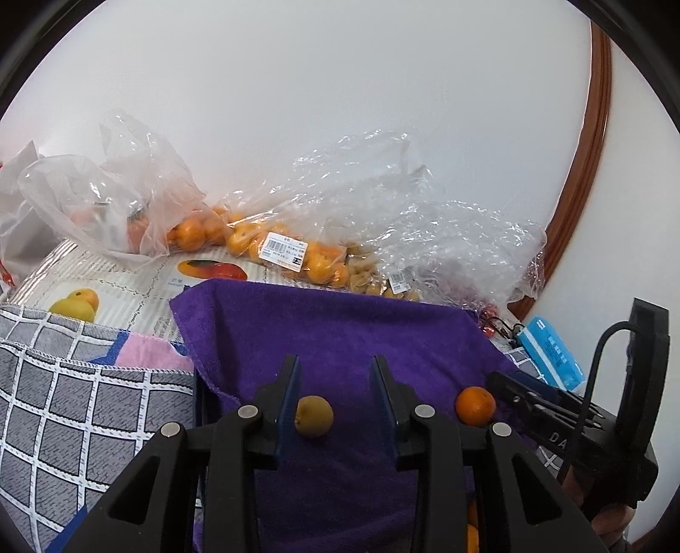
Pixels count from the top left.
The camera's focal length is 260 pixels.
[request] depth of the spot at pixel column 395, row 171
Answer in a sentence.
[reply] It's about 31 centimetres away.
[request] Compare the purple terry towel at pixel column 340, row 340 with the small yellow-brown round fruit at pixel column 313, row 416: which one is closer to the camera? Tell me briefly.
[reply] The small yellow-brown round fruit.
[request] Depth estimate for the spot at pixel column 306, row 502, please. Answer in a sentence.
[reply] The camera is 12 centimetres from the spot at pixel column 306, row 502.
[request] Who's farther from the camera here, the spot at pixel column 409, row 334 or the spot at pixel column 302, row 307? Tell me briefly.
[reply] Farther: the spot at pixel column 409, row 334
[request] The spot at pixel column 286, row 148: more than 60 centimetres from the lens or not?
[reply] No
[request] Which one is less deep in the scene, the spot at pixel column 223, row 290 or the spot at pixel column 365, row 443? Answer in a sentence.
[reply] It's the spot at pixel column 365, row 443.
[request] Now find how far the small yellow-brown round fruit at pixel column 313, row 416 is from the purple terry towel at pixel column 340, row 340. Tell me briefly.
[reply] 11 centimetres or so.
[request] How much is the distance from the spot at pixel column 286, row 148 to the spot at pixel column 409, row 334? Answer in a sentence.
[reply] I'd say 30 centimetres.
